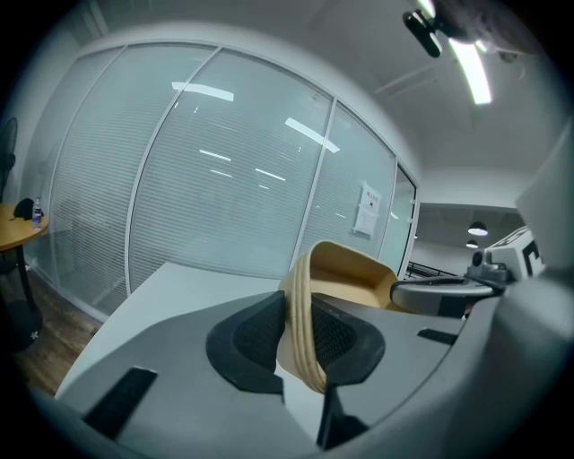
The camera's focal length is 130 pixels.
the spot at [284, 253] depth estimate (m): 0.92
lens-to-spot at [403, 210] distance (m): 1.66
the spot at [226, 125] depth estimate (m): 0.66
